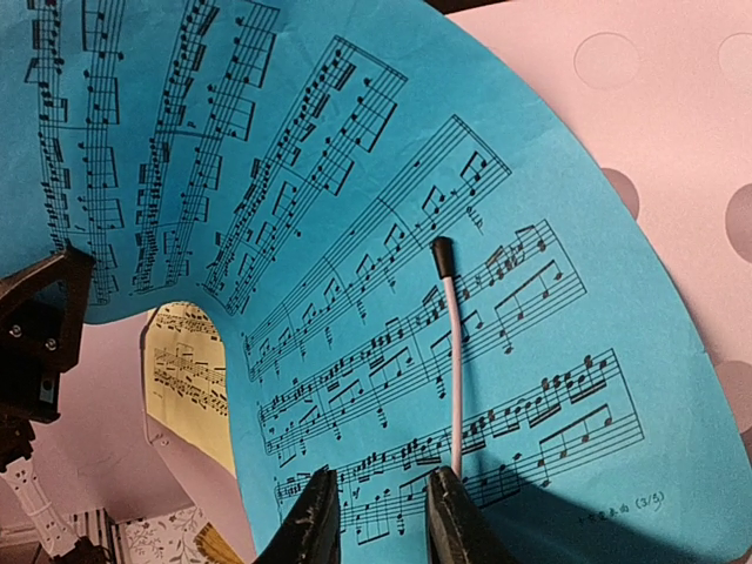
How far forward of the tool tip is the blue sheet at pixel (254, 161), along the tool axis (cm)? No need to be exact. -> 8
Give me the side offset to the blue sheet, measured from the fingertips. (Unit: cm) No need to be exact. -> left: 4
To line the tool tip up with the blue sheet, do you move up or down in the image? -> up
